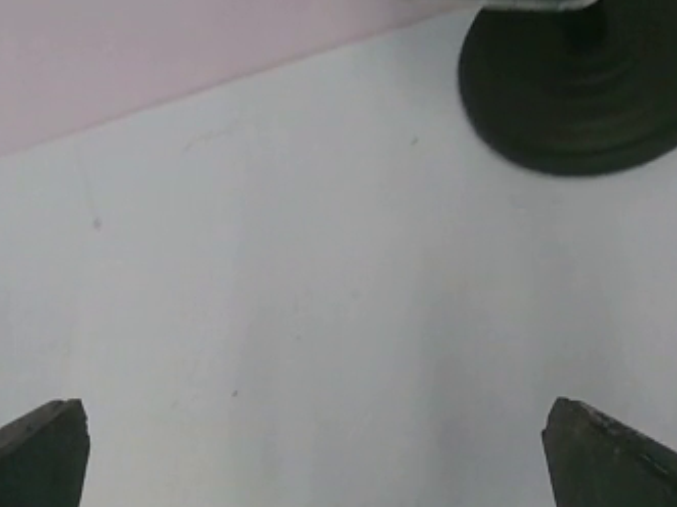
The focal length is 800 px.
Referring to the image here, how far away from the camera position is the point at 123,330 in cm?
38.4

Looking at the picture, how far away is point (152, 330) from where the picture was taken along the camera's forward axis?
1.238 feet

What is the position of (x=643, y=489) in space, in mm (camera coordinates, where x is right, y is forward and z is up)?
(40, 104, -31)

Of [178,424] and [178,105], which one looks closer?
[178,424]

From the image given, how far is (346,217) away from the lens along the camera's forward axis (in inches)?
14.48

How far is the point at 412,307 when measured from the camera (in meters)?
0.334

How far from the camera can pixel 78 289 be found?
40.6 cm

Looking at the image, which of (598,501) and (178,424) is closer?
(598,501)

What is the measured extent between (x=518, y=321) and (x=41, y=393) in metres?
0.230

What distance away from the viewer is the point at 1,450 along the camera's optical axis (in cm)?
11.2

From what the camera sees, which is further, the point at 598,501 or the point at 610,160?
the point at 610,160

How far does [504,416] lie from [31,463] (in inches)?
8.36

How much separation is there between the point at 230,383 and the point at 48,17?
192 mm

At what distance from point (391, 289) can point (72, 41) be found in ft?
0.651

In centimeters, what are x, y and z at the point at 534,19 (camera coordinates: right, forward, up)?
(8.6, 36.3, 10.2)

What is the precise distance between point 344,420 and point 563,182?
0.437 feet

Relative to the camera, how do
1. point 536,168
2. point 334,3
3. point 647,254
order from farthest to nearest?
point 334,3, point 536,168, point 647,254

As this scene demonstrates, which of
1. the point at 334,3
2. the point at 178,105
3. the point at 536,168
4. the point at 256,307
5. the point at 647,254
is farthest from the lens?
the point at 178,105

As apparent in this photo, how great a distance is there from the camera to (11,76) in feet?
1.350

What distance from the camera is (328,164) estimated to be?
38.5 cm

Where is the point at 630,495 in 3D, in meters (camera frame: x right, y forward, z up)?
(0.040, 0.108, -0.033)

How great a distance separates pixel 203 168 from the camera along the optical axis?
413mm

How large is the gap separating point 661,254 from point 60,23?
28.6 centimetres
